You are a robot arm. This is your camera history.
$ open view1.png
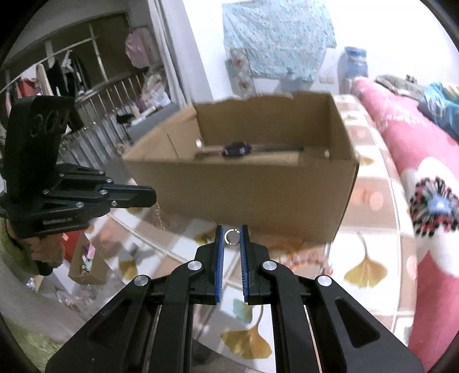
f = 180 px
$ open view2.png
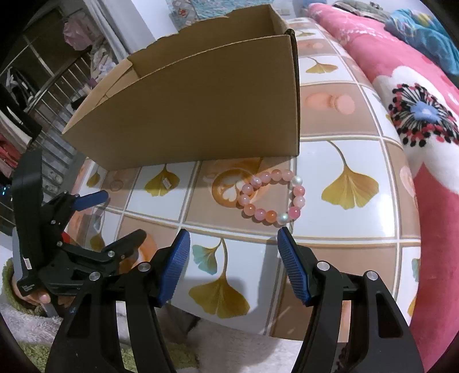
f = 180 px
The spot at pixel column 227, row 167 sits 0.173 m from the camera.
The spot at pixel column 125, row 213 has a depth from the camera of 0.192 m.
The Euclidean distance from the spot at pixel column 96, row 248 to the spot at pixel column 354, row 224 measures 0.305 m.
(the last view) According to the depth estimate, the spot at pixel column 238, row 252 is 0.135 m from the camera.
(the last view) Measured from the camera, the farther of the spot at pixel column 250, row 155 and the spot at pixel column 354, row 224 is the spot at pixel column 250, row 155.
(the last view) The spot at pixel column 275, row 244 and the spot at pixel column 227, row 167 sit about 0.086 m from each other.
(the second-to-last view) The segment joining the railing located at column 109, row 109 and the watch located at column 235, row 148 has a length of 2.667 m.
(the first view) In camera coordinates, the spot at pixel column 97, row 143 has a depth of 1.903 m.
